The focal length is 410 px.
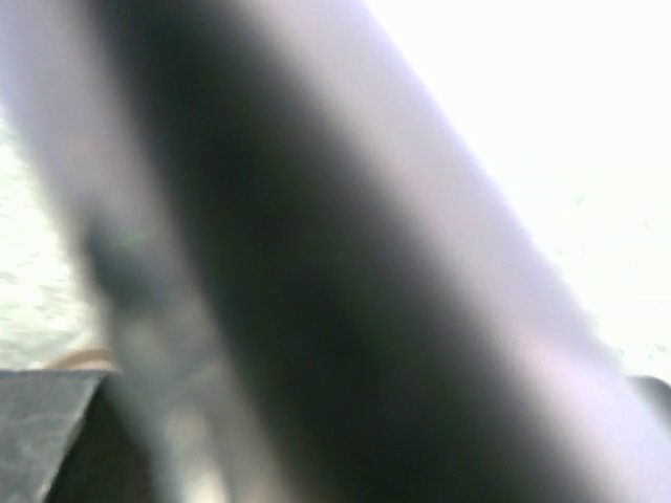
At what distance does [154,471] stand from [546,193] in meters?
0.482

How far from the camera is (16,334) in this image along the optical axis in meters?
0.363

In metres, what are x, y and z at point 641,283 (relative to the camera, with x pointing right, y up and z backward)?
(0.286, -0.033, -0.392)

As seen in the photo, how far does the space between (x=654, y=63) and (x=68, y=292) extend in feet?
1.973

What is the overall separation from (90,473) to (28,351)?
417 millimetres

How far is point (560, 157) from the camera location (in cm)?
47.7

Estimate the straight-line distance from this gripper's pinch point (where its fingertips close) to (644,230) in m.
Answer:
0.423

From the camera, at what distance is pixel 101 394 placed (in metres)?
0.033

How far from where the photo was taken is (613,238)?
0.419 meters

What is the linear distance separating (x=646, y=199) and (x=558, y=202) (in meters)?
0.099

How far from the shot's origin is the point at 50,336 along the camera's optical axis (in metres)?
0.362

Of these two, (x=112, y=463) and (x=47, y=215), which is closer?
(x=112, y=463)

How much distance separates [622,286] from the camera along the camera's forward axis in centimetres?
39.0

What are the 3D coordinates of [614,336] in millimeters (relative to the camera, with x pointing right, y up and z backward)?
(242, -78, -364)

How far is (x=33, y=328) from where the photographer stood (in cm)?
36.6

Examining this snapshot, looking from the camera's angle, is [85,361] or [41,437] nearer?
[41,437]

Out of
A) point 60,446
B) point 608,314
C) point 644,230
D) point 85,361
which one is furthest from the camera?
point 644,230

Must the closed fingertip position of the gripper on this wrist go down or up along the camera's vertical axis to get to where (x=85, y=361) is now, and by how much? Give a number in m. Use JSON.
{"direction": "down", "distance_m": 0.076}

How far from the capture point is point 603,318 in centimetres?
37.4

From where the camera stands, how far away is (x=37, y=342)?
36.0 cm

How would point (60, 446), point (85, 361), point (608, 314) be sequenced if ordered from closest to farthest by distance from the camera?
1. point (60, 446)
2. point (85, 361)
3. point (608, 314)

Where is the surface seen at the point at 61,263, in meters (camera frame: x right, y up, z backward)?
(-0.277, -0.014, -0.401)

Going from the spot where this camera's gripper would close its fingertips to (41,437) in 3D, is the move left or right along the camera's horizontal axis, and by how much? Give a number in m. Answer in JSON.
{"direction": "left", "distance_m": 0.018}

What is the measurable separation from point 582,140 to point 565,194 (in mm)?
75

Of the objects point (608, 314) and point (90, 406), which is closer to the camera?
point (90, 406)

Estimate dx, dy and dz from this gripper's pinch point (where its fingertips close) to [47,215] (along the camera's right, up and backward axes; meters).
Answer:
(-0.305, 0.054, -0.279)

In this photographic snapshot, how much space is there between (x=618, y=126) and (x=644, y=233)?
121mm
